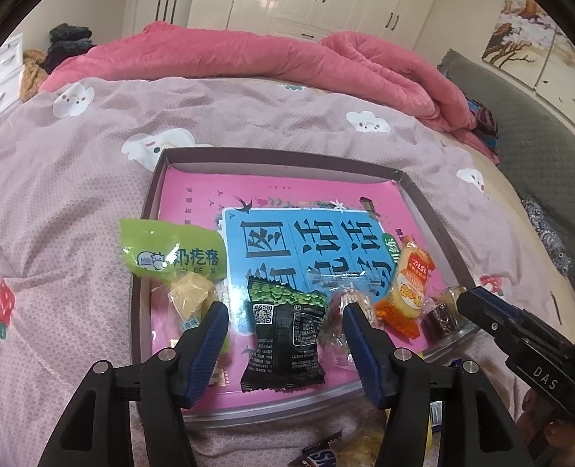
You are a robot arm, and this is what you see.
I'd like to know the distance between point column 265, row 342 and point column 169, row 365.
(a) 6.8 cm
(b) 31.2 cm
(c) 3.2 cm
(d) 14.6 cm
(a)
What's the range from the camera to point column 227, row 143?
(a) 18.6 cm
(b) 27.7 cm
(b)
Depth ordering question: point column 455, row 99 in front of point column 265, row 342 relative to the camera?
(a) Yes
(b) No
(b)
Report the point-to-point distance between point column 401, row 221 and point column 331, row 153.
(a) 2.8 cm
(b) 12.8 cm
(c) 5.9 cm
(b)
